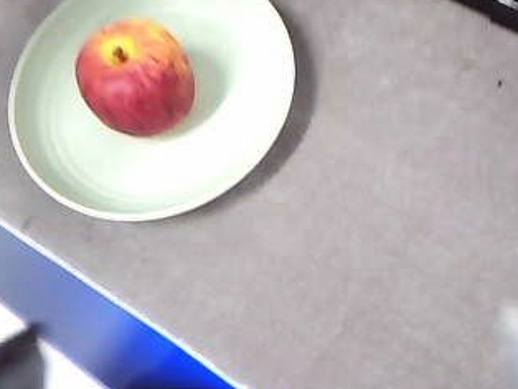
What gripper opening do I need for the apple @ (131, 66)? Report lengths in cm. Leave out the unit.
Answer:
6.9
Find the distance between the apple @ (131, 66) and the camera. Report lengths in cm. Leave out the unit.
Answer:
45.7
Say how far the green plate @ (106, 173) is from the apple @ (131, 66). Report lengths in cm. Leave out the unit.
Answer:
8.4
